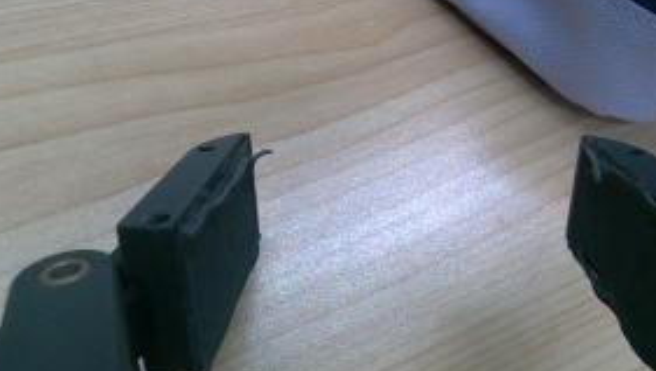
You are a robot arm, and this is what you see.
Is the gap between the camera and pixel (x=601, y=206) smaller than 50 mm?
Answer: No.
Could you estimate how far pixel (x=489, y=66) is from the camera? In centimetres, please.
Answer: 15.3
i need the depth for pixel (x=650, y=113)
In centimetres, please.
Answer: 13.9
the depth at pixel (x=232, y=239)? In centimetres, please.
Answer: 8.7
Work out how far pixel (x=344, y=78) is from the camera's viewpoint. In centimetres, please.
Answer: 14.3
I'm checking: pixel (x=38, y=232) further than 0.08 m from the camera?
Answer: Yes.
